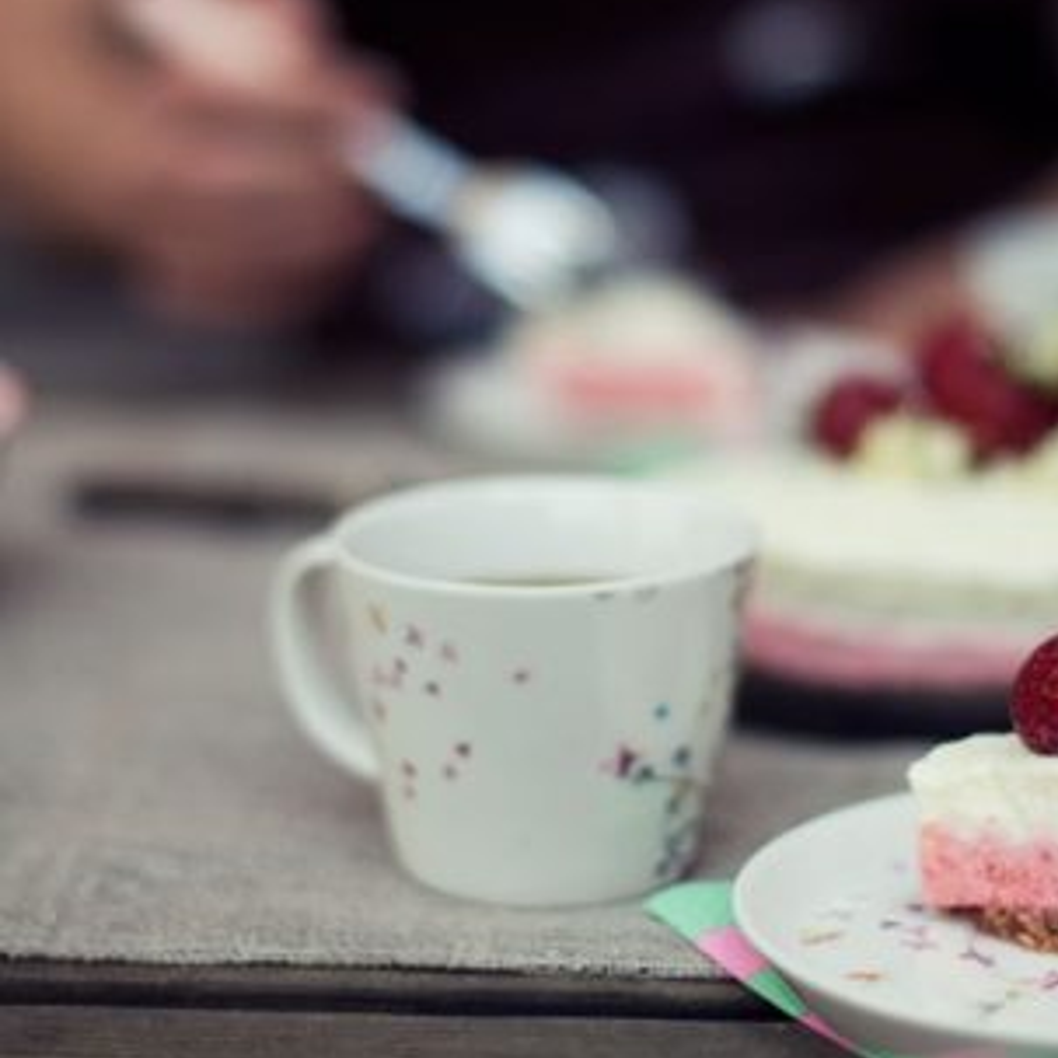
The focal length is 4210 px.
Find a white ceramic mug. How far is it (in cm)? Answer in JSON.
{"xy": [525, 675], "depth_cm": 89.0}
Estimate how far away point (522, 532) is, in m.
0.96
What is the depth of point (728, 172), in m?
1.66
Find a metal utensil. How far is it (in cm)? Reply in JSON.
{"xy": [392, 151], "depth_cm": 146.7}
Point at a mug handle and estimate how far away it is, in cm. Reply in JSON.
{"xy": [312, 665], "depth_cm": 96.9}
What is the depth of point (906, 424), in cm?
106.9
